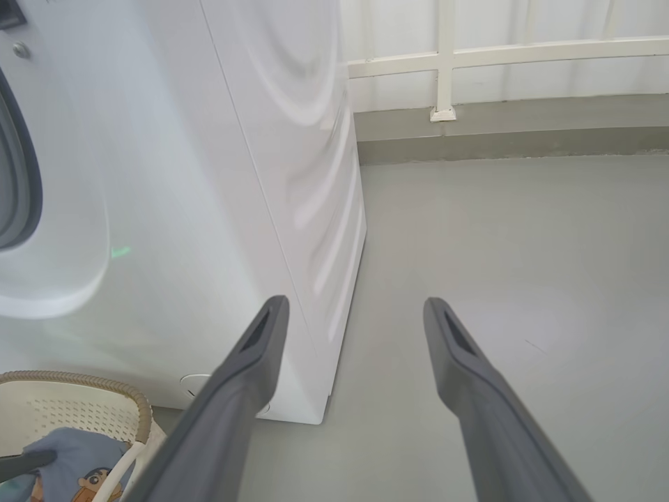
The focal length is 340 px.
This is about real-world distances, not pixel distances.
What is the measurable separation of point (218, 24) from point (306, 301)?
0.738ft

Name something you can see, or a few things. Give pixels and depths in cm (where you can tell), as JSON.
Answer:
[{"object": "grey seal ring", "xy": [12, 181]}, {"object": "washing machine", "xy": [180, 175], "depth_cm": 18.3}]

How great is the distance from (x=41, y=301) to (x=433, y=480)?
411 millimetres

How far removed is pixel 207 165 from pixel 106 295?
6.49 inches

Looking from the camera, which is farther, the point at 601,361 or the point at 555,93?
the point at 555,93

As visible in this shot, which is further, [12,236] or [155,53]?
[12,236]

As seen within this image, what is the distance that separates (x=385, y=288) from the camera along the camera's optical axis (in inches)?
21.12

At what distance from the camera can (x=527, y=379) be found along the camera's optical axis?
389 millimetres

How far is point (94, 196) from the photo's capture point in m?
0.22

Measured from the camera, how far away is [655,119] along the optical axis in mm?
684

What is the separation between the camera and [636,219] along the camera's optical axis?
0.55 meters

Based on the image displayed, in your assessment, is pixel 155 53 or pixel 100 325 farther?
pixel 100 325

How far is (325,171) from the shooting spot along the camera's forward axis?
375 mm

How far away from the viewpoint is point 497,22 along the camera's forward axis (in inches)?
28.06

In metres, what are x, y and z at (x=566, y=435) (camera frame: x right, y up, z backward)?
(0.238, -0.190, -0.337)

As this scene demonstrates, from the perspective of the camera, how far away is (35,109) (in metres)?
0.19

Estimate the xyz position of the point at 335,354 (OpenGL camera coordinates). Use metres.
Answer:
(0.002, -0.130, -0.432)

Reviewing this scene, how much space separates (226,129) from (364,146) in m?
0.66
